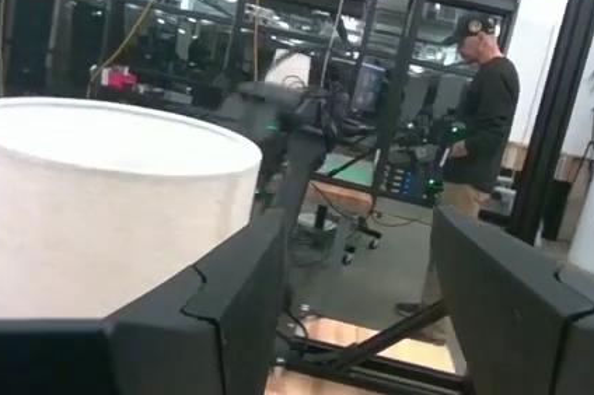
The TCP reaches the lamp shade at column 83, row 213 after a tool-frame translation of 11 centimetres left, 4 centimetres down and 8 centimetres forward.
